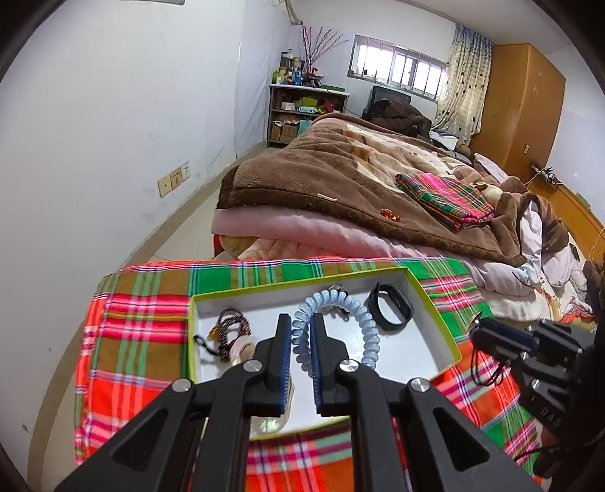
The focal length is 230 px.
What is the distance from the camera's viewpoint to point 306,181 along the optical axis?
45.9cm

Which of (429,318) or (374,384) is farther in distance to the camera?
(429,318)

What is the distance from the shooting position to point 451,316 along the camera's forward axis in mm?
283

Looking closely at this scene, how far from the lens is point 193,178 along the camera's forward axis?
1.149 meters

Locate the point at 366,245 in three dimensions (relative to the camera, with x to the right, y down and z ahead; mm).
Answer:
(132, -30, 443)

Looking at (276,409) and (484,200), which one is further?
(484,200)

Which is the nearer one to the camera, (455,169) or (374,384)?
(374,384)

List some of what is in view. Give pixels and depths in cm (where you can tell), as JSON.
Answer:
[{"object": "light-blue spiral coil band", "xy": [369, 329]}, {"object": "folded plaid cloth", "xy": [446, 201], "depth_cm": 60.5}, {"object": "dark beaded bracelet", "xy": [231, 326]}, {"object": "black wristband", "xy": [390, 307], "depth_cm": 28.5}, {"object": "brown blanket", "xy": [321, 170], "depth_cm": 50.4}]

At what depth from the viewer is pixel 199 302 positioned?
0.235 meters

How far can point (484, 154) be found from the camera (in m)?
1.582

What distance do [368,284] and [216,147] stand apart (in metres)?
1.364

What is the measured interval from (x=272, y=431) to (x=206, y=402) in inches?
4.72

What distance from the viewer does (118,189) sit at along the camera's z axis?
659 millimetres

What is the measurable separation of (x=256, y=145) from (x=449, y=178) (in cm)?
157.2

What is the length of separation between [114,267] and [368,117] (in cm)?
226.1

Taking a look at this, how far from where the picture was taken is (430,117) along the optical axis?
1.830 meters

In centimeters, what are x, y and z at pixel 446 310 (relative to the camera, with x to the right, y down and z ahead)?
(21.9, 7.3, 29.2)

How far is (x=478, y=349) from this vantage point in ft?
0.439
